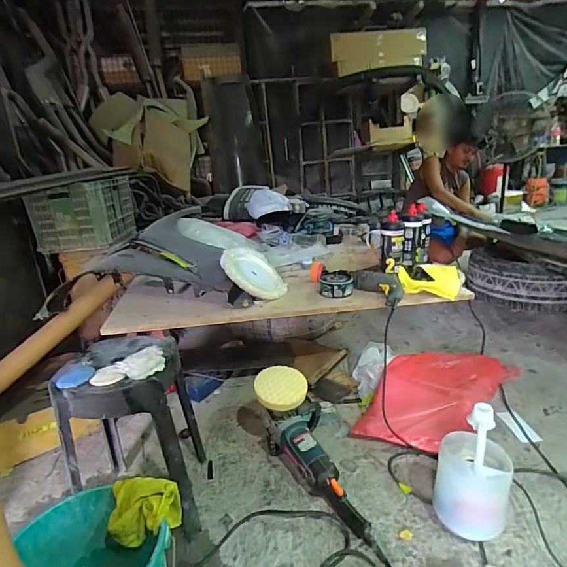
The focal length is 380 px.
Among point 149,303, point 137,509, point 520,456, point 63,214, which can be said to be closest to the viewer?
point 137,509

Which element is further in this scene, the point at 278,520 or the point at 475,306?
the point at 475,306

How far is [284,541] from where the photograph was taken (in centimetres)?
88.9

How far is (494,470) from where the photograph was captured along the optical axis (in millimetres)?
805

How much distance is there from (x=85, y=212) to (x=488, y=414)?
5.656 ft

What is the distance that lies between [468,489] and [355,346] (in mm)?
972

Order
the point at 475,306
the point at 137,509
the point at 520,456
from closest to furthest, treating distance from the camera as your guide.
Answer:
the point at 137,509 → the point at 520,456 → the point at 475,306

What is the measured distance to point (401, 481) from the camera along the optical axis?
3.342 ft

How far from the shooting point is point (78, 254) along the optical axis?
176.6cm

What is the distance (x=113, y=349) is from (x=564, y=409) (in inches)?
54.65

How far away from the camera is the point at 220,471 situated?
1.119 metres

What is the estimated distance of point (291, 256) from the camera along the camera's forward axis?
5.772 feet

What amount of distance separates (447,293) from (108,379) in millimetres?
1040

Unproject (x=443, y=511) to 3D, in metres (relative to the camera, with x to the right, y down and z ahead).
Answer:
(0.349, 0.497, 0.844)

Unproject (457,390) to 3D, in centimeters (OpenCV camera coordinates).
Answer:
(51.6, 31.6, 114.3)

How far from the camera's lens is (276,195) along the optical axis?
263.1 cm

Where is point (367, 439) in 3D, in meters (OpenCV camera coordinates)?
(0.256, 0.477, 1.178)

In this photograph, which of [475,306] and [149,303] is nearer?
[149,303]

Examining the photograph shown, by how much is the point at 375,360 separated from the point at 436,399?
353 mm

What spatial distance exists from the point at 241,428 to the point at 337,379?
16.39 inches

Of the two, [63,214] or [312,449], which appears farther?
[63,214]

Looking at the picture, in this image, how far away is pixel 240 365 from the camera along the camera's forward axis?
1.484 meters

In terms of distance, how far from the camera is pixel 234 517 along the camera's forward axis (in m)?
0.955
